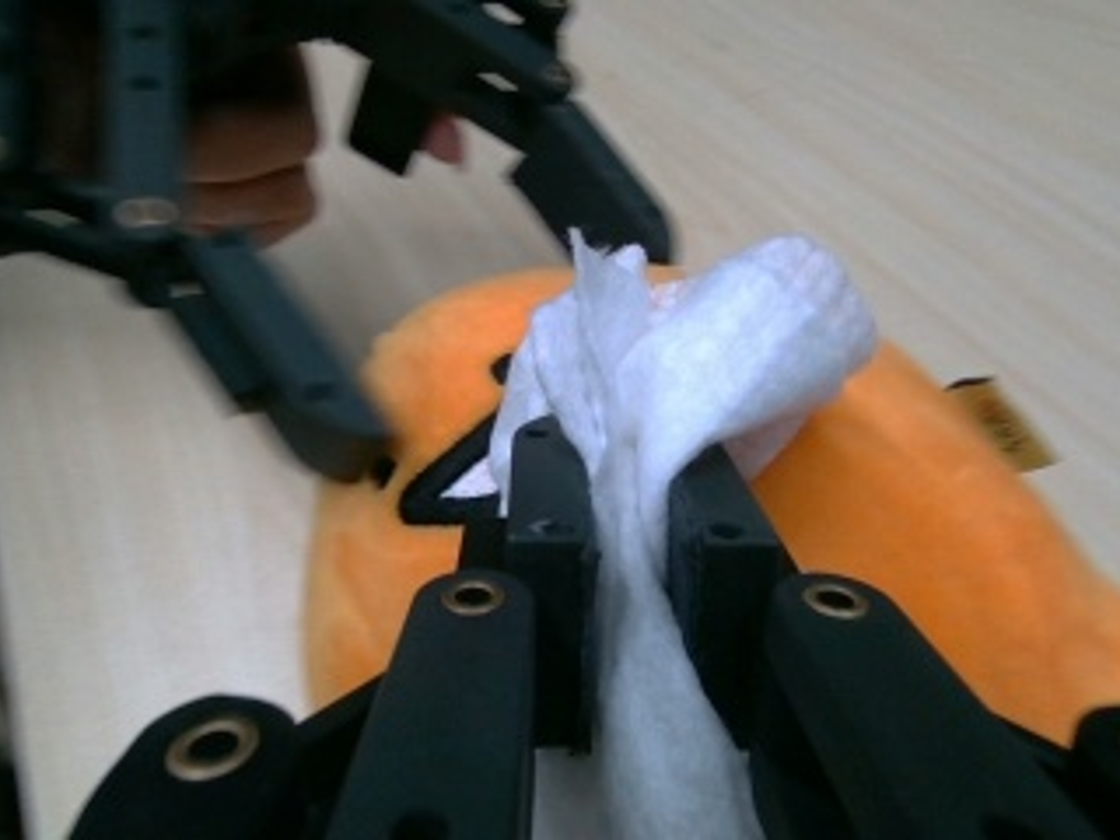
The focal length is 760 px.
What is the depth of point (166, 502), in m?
0.221
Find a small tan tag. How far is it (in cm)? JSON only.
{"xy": [1034, 456], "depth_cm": 21.2}
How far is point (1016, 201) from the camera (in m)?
0.282
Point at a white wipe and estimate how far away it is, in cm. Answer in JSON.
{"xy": [694, 362], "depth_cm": 9.4}
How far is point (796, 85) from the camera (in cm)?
34.0
